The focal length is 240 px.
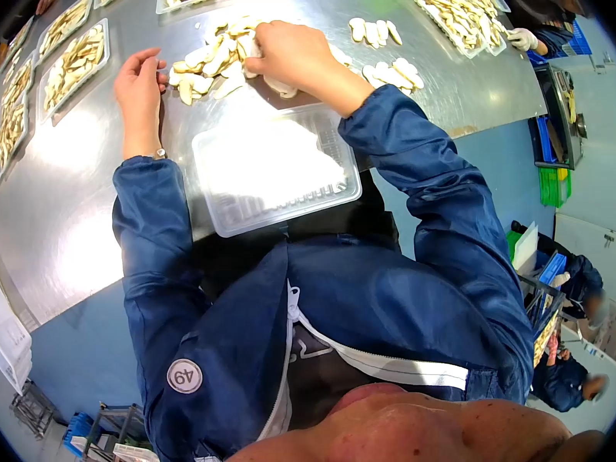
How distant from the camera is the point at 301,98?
0.315 meters

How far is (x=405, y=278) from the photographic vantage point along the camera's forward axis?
0.598 feet

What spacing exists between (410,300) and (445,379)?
0.074 meters

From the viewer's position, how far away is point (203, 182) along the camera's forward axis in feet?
0.969

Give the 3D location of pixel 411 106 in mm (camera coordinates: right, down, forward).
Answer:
(120, -145, 228)

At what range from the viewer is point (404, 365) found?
118mm

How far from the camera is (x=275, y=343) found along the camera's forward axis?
161 millimetres

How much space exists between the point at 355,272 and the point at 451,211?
0.416ft

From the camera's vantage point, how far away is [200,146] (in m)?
0.282

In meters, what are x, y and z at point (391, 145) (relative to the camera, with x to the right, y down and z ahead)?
(0.092, -0.093, 0.237)

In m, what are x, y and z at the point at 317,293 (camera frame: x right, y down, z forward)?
(0.008, 0.052, 0.194)

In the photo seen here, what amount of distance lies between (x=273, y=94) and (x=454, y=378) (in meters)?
0.380

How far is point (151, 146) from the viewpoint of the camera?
0.787 feet

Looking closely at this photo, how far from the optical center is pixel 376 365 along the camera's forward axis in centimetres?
12.4

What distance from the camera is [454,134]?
0.371 metres
